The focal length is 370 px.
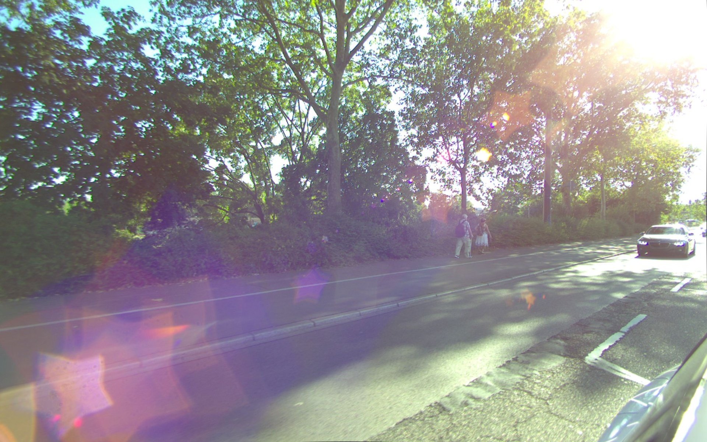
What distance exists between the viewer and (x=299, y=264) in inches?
401

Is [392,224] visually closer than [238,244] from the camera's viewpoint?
No

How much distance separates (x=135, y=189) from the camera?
36.7ft

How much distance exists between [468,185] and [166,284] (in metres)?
17.0

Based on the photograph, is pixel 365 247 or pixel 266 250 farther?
pixel 365 247

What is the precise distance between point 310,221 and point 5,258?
23.1 ft

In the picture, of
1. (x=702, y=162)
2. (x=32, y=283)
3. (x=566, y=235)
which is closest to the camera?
(x=32, y=283)

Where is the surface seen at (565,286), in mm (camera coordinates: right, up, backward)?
(4889, -1526, -8268)

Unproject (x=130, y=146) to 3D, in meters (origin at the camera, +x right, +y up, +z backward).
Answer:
(-5.75, 1.80, -9.65)

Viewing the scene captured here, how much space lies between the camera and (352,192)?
45.6 feet

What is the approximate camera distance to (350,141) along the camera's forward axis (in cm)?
1444

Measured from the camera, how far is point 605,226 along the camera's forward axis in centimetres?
2957

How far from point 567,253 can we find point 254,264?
1344cm

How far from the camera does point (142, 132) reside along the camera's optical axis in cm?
945

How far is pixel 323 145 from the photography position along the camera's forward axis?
12868 millimetres

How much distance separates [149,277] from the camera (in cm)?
785

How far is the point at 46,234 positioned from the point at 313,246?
5969mm

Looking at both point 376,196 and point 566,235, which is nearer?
point 376,196

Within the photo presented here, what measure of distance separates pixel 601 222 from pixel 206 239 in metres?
32.1

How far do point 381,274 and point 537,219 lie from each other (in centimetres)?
1736

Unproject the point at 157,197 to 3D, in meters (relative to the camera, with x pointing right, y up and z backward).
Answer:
(-5.47, 0.52, -10.43)

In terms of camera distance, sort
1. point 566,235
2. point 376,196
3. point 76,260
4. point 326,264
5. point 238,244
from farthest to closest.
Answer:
1. point 566,235
2. point 376,196
3. point 326,264
4. point 238,244
5. point 76,260

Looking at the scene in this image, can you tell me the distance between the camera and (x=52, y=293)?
666 centimetres
